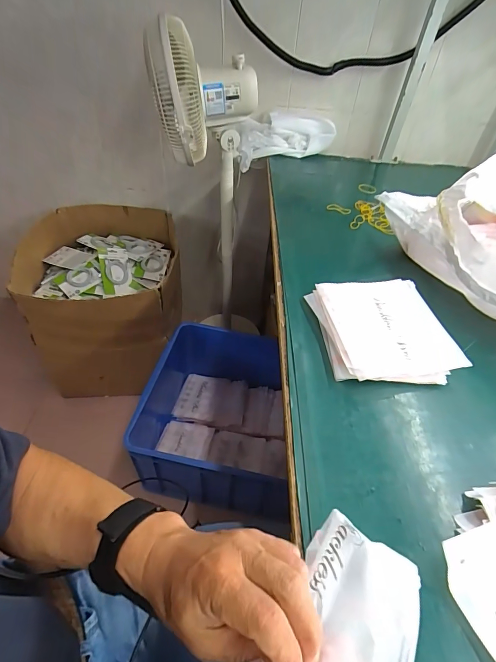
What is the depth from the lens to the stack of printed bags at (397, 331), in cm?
53.9
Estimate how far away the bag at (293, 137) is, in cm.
105.0
